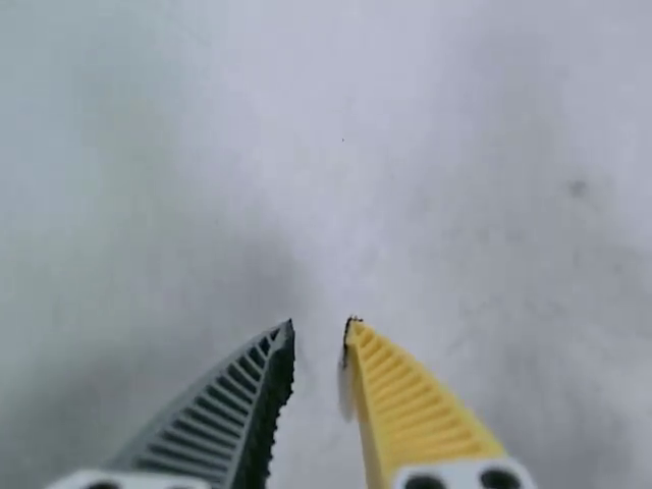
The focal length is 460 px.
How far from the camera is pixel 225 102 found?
202 mm

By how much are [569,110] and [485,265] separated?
8.5 cm

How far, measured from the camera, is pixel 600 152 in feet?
0.664

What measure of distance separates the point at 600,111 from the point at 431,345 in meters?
0.133

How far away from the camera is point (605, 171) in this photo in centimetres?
20.0

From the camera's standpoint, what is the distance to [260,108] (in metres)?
0.201

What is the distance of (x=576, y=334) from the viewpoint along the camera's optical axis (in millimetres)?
180

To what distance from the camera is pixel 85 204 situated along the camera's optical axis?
7.36 inches

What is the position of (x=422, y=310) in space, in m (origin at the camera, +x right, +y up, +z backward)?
(0.037, -0.024, -0.180)

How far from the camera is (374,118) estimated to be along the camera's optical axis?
0.202 m

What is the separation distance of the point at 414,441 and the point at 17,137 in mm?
200

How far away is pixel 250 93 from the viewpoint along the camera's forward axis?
203 millimetres

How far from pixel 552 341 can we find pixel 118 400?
0.165 meters

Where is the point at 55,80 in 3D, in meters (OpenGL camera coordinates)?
(-0.119, 0.073, -0.202)

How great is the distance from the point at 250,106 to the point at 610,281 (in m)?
0.167

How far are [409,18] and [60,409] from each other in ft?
0.721

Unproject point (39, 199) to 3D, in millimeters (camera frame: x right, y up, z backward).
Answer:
(-116, 20, -187)

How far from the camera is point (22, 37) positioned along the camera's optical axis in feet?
0.681
